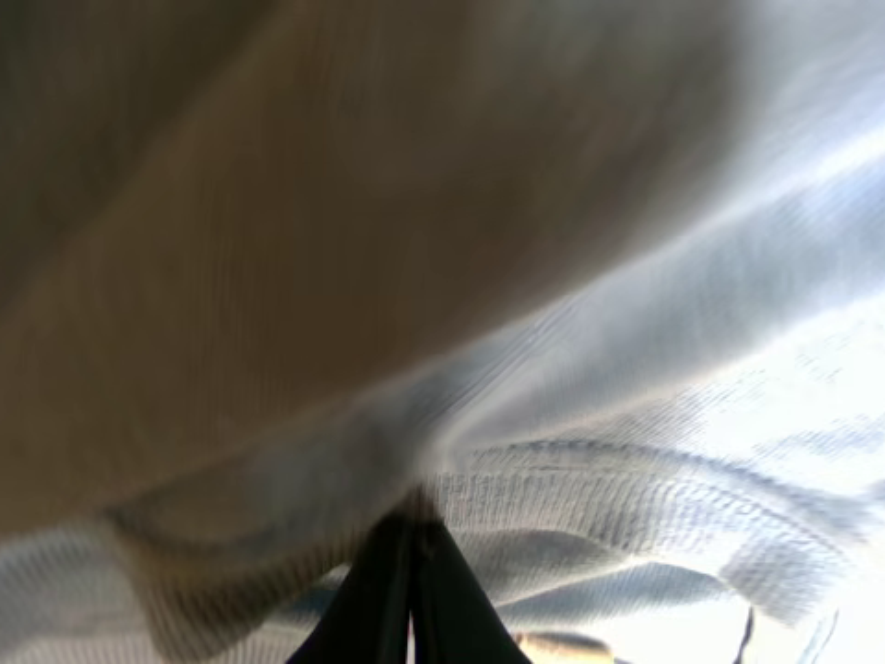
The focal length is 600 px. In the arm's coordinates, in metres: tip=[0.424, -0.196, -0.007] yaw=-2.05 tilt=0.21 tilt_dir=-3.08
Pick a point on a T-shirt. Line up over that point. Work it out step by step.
T-shirt: pixel (596, 498)
Going straight down, the gripper lands at: (407, 545)
Gap right in the picture ≈ 0.030 m
Gap up in the picture ≈ 0.008 m
Picture right, in the arm's axes = (cos(yaw), sin(yaw)) = (cos(-2.05), sin(-2.05)) = (-0.461, -0.887)
Picture up, in the arm's axes = (-sin(yaw), cos(yaw)) = (0.887, -0.461)
Move = gap right × picture right + gap up × picture up = 0.030 × (-0.461, -0.887) + 0.008 × (0.887, -0.461) = (-0.007, -0.030) m
New position = tip + move = (0.424, -0.196) + (-0.007, -0.030) = (0.417, -0.226) m
Distance to move = √((-0.007)² + (-0.030)²) = 0.031 m
Lined up before the move (within 0.02 m)? 0.031 ≥ 0.02, so no
